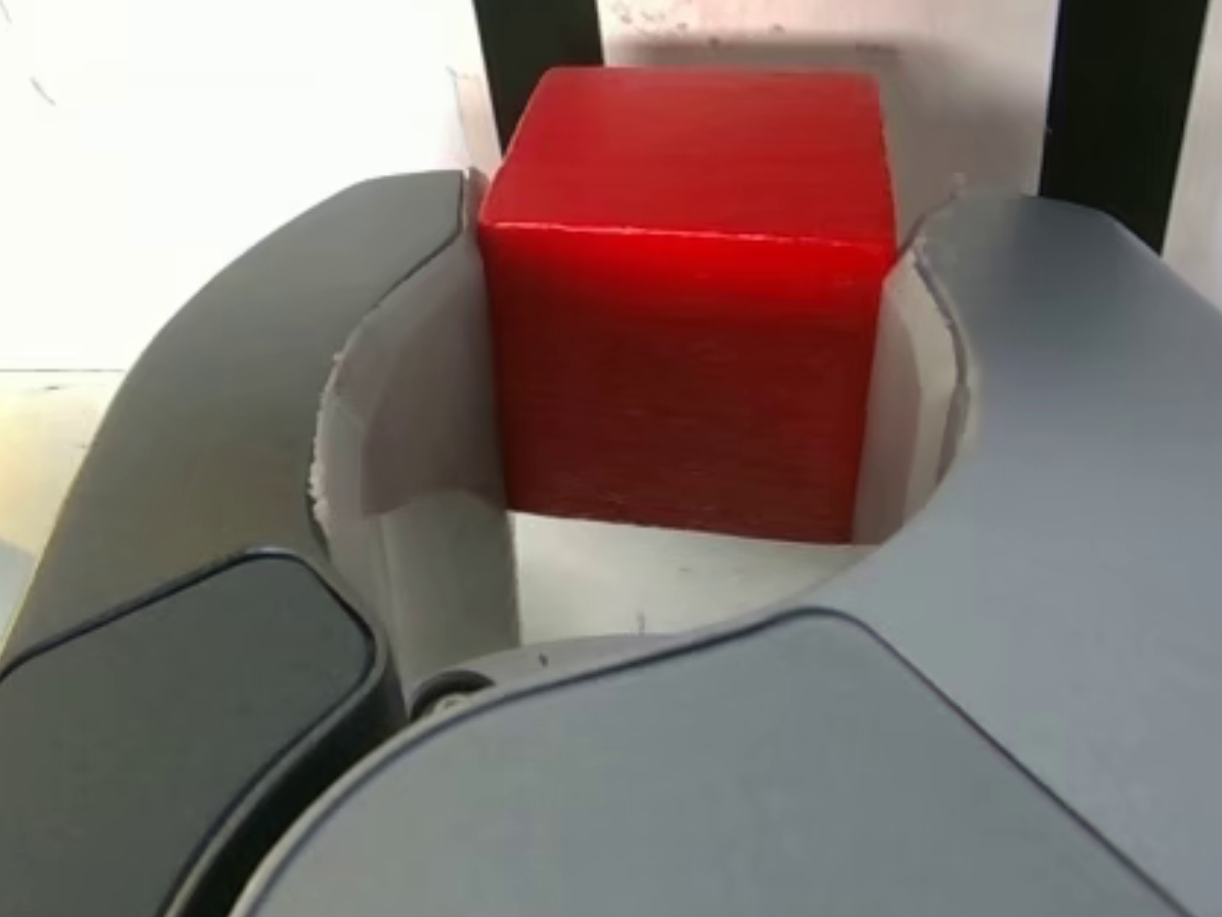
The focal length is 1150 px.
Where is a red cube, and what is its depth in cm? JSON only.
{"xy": [690, 303], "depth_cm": 11.1}
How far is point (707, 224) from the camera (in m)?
0.110
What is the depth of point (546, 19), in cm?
16.6
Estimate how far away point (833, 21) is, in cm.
15.8
